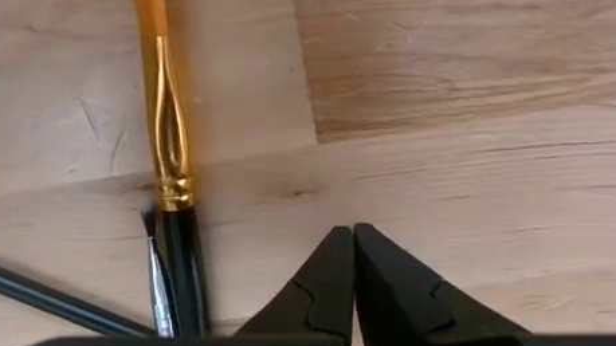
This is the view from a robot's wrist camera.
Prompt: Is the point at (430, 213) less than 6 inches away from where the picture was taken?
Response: Yes

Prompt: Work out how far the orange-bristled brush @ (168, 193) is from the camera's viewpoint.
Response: Close to 87 millimeters.

